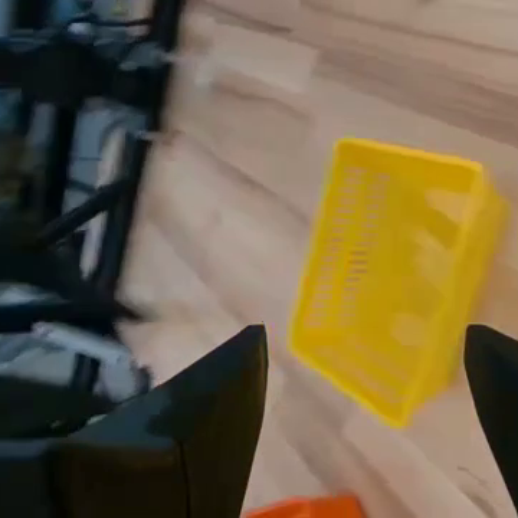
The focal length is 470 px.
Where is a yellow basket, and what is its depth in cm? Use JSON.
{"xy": [410, 217], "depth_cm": 32.8}
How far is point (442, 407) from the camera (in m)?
0.308
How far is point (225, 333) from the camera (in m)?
0.505
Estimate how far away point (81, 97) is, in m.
0.599
